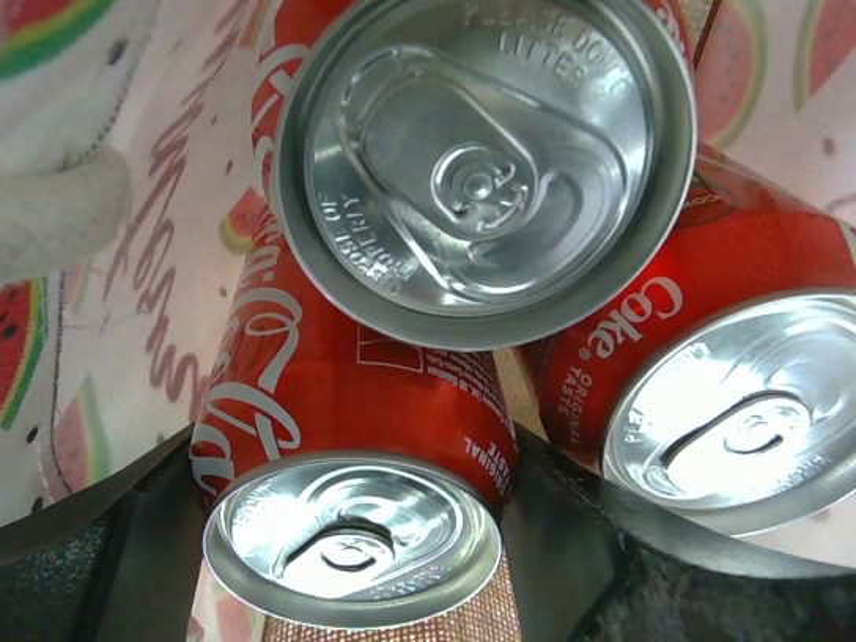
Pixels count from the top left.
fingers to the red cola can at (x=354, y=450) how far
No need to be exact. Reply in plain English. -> The distance separating the red cola can at (x=354, y=450) from the fingertips is 6 cm.
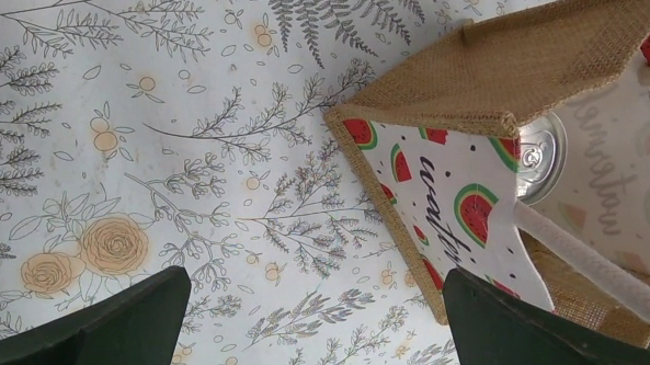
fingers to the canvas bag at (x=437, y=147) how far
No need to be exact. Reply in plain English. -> The distance separating the canvas bag at (x=437, y=147) from the fingertips is 11 cm.
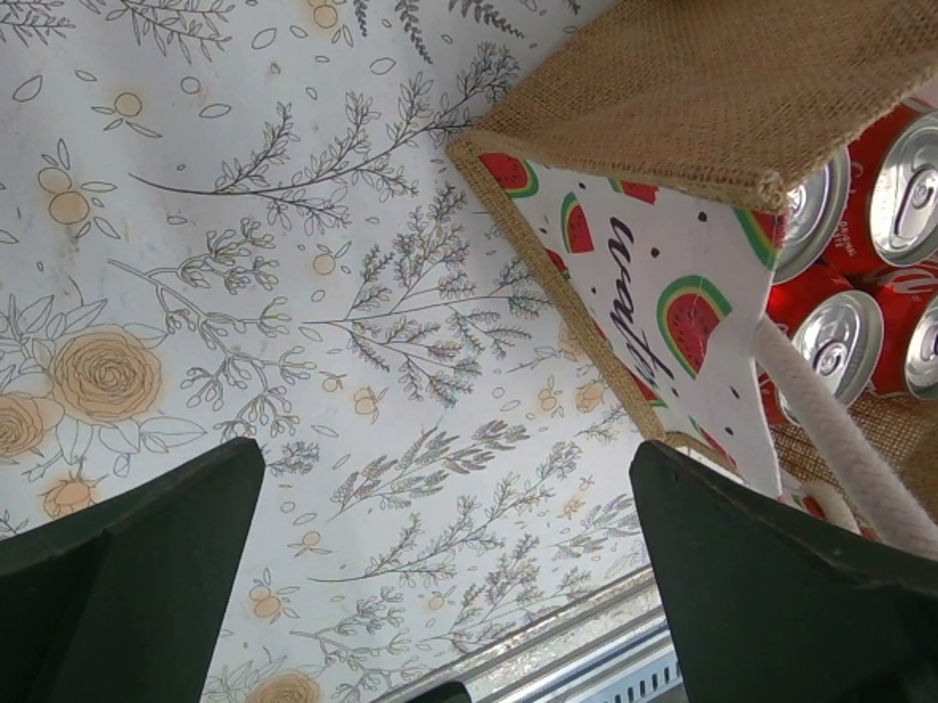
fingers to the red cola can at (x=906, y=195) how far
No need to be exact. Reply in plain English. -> The distance separating the red cola can at (x=906, y=195) from the fingertips is 19 cm.
